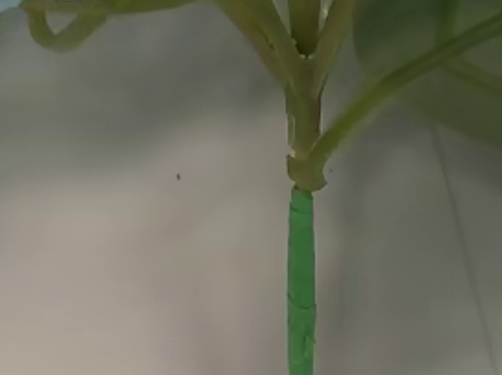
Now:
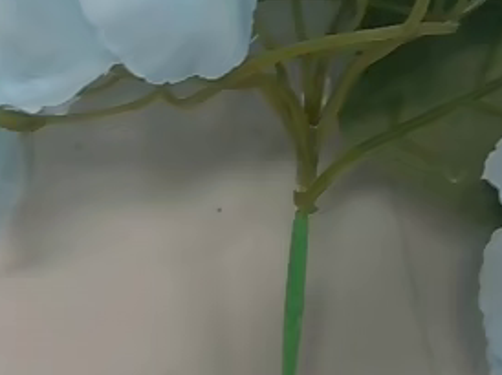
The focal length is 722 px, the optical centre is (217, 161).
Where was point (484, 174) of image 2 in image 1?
out of view
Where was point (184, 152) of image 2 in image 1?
[126, 97]
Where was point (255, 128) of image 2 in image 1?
[231, 53]
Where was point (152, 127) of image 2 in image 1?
[74, 62]
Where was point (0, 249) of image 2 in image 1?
out of view
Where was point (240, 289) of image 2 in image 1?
[227, 284]
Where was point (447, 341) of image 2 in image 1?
out of view
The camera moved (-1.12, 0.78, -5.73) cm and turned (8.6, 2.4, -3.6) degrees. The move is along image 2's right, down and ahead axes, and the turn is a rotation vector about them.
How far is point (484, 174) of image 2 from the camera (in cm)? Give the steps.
In image 1: out of view, so can't triangulate
Estimated depth ≈ 15.6 cm
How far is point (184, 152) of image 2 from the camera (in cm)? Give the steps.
In image 1: (126, 97)
Lens distortion: small
Without the rotation = (126, 97) rotated by (-8.6, -2.4, 3.6) degrees = (96, 199)
Shift in x = 96 - 184 = -88 px
Pixels from centre = 96 - 217 = -121 px
Depth = (focal length × move right - pixels from centre × move ahead) / shift = (722 × (-1.12) - (-121) × (-5.73)) / (-88) = (-808.64 - 693.33) / (-88) = -1501.97 / (-88) = 17.1 cm
